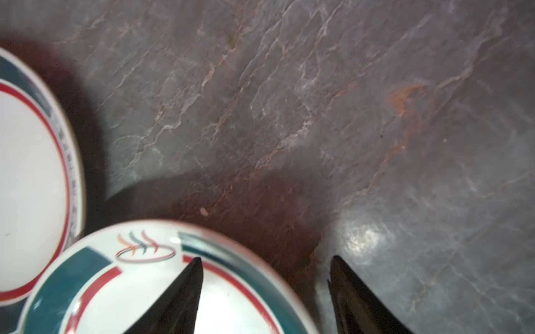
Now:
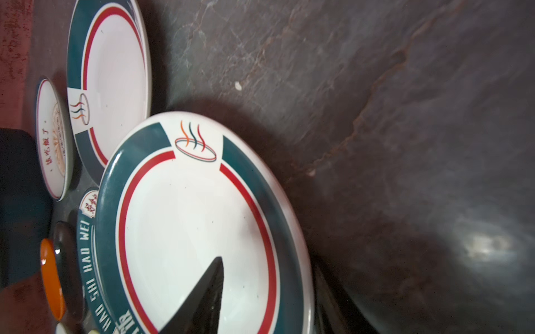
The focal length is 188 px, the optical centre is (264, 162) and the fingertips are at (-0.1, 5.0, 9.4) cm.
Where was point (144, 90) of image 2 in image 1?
[69, 197]
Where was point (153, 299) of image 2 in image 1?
out of view
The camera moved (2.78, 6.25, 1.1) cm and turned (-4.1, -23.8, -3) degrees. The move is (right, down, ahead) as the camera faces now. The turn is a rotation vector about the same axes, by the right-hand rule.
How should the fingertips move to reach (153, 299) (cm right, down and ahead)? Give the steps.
Match in image 1: out of view, so can't triangulate
Depth by eye: about 15.7 cm
Right of the camera: about -9.3 cm
Down from the camera: about 10.8 cm
From the fingertips = (right, down, depth) - fingertips = (-9.3, 10.8, 15.7) - (-0.1, 5.0, 9.4) = (-9.2, 5.8, 6.3) cm
Between the fingers? no
